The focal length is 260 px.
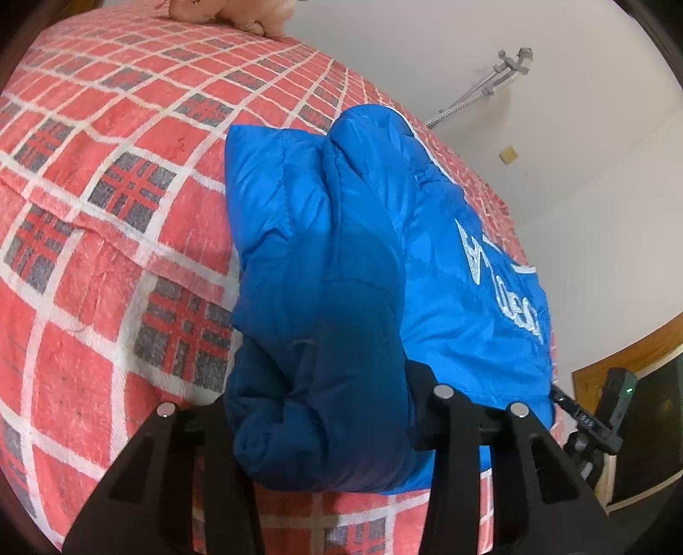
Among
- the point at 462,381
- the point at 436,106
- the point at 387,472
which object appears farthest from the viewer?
the point at 436,106

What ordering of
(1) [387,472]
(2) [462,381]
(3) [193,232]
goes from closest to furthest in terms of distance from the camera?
1. (1) [387,472]
2. (3) [193,232]
3. (2) [462,381]

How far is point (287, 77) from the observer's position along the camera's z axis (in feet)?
0.879

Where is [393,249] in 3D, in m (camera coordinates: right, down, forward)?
(0.022, -0.014, 0.112)

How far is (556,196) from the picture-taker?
1164mm

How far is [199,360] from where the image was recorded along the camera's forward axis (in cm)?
9.0

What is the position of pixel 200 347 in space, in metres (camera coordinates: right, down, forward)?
(-0.057, 0.027, 0.092)

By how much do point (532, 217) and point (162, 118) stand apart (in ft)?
6.073

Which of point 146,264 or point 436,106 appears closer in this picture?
point 146,264

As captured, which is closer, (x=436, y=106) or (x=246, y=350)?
(x=246, y=350)

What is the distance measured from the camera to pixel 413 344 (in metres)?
0.127

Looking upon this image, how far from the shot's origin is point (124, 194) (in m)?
0.091

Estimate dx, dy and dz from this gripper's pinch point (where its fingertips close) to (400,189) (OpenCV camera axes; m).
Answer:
(0.031, -0.084, 0.002)

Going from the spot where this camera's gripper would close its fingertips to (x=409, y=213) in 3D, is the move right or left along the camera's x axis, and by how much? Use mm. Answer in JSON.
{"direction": "right", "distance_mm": 36}

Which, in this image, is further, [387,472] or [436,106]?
[436,106]

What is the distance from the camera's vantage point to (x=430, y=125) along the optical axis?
0.866 m

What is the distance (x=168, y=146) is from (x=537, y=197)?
1.743 meters

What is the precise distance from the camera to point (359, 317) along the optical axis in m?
0.085

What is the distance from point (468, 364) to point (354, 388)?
4.11 inches

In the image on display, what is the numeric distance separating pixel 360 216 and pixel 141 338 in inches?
4.01

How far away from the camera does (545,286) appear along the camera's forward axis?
1.176 meters

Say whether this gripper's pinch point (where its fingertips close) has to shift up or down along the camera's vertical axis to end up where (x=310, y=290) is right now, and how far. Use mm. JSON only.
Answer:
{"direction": "up", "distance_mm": 31}

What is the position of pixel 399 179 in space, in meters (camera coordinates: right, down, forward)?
(0.030, -0.055, 0.133)

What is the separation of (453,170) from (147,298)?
630 mm

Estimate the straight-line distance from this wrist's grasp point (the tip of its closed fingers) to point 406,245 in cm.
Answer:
6.3

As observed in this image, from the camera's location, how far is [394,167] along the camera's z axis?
5.22 inches
